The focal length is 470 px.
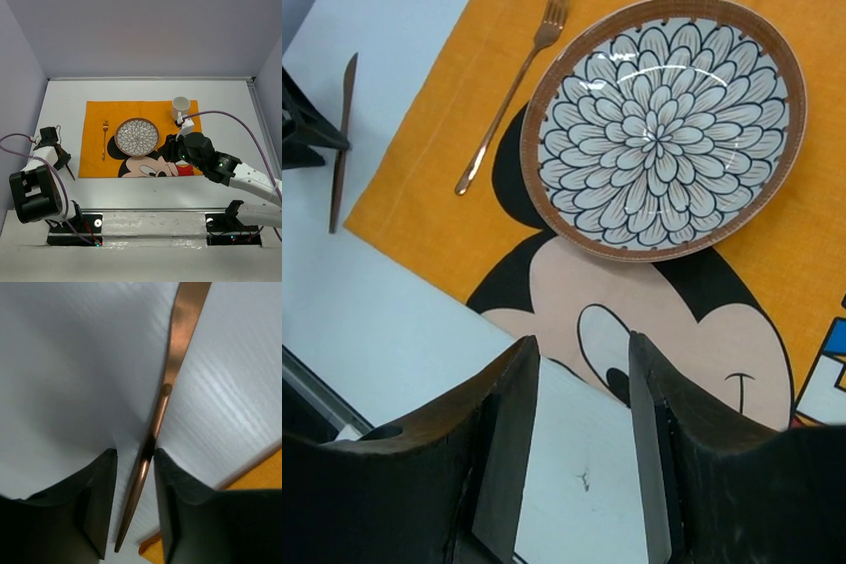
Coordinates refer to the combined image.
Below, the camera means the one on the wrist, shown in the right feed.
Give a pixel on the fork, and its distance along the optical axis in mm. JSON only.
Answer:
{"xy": [543, 37], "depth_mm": 423}

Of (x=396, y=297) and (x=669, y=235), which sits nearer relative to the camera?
(x=669, y=235)

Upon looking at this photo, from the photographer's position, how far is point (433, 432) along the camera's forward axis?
3.01 inches

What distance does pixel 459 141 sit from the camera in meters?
0.435

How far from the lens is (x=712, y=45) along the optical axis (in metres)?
0.337

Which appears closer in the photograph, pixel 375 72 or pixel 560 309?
pixel 560 309

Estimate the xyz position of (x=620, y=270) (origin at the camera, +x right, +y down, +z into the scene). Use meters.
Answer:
(0.042, -0.008, 0.345)

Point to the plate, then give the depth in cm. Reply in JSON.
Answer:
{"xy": [662, 124], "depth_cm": 35.0}

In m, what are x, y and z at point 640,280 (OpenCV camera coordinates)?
(0.056, -0.001, 0.337)

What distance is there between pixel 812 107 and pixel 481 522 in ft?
1.127

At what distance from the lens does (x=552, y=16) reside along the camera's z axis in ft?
1.391

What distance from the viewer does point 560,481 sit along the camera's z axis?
1.079ft

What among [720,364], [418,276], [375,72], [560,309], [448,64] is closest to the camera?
[720,364]

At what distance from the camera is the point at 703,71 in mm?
344

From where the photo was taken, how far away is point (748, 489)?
39mm

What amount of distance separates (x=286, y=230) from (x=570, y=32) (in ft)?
1.153

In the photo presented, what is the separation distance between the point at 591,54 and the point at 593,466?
0.315 meters

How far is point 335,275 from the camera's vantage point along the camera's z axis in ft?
1.512

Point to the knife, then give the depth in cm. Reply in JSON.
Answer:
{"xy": [348, 88], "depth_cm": 51.5}

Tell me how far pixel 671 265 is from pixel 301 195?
40.2 centimetres
